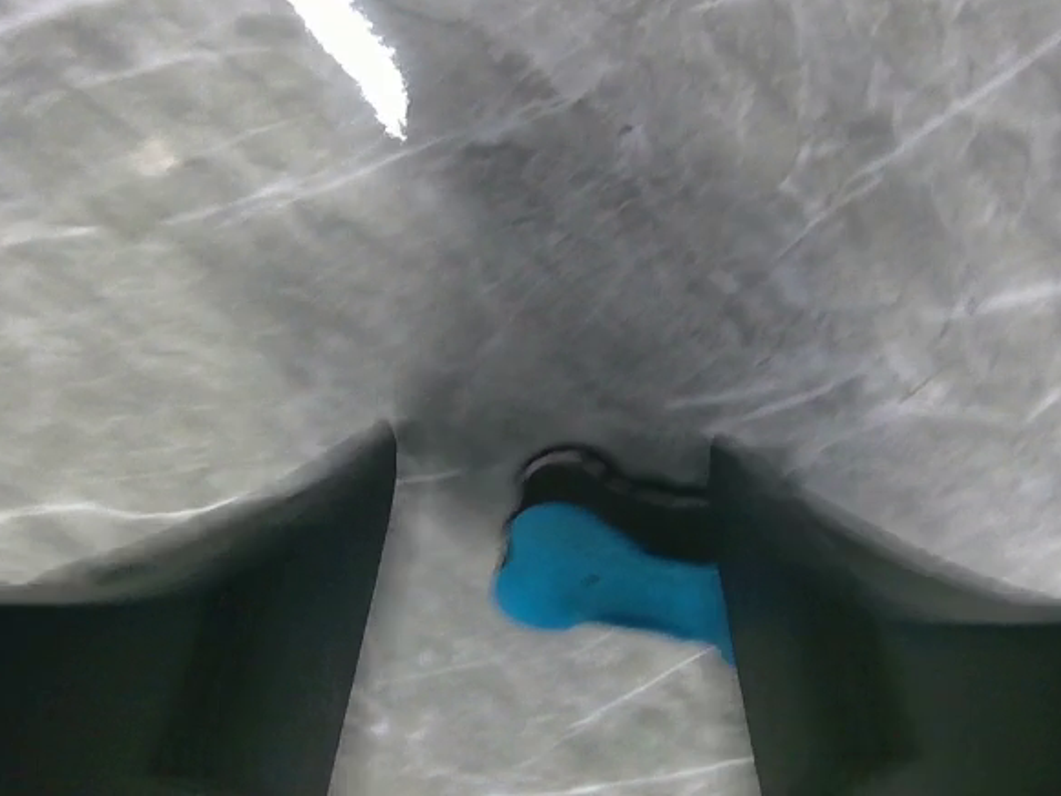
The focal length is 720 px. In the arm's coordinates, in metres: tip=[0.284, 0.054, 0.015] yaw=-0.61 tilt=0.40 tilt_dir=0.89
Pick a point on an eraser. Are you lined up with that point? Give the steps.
Eraser: pixel (610, 577)
Spot straight below the gripper: (552, 426)
Offset right in the image: about 0.012 m
Offset up in the image: about -0.024 m
Image right, in the arm's axes = (cos(yaw), sin(yaw)) = (cos(-0.61), sin(-0.61)) = (0.820, -0.573)
Image up, in the arm's axes = (-sin(yaw), cos(yaw)) = (0.573, 0.820)
Move = offset right * image right + offset up * image up = 0.012 * (0.820, -0.573) + (-0.024) * (0.573, 0.820) = (-0.004, -0.027) m
Goal = tip + move = (0.284, 0.054) + (-0.004, -0.027) = (0.280, 0.027) m
Distance to move = sqrt((-0.004)^2 + (-0.027)^2) = 0.027 m
Lined up (within 0.02 m)? 0.027 >= 0.02, so no
